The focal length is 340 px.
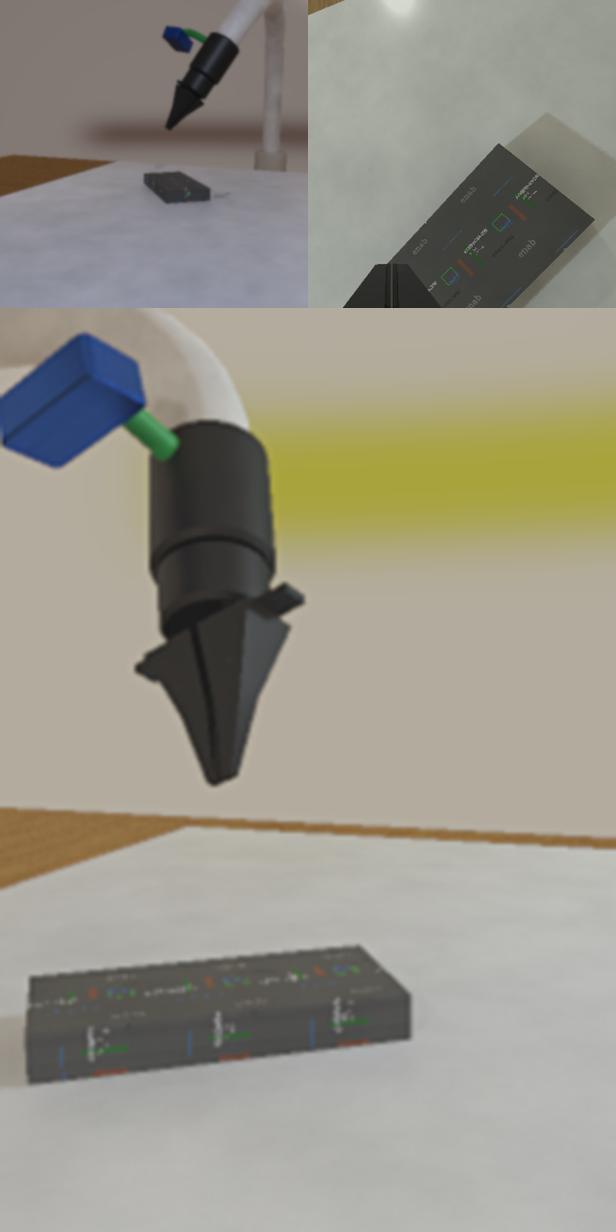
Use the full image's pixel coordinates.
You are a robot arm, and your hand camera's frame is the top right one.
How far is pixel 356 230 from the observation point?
0.935 ft

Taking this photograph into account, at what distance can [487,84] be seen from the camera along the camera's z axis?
292mm

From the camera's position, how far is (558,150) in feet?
0.888

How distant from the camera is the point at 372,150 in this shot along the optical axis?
29.8 centimetres

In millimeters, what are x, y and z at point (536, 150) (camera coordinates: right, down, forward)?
(54, -2, 273)

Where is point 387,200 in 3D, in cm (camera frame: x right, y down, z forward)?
(-6.4, 4.0, 28.6)

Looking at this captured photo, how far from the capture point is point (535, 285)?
0.253 m

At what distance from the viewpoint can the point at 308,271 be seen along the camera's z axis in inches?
11.21

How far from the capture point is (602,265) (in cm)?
24.9

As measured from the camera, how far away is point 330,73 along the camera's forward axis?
325 mm

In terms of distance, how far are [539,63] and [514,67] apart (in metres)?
0.019
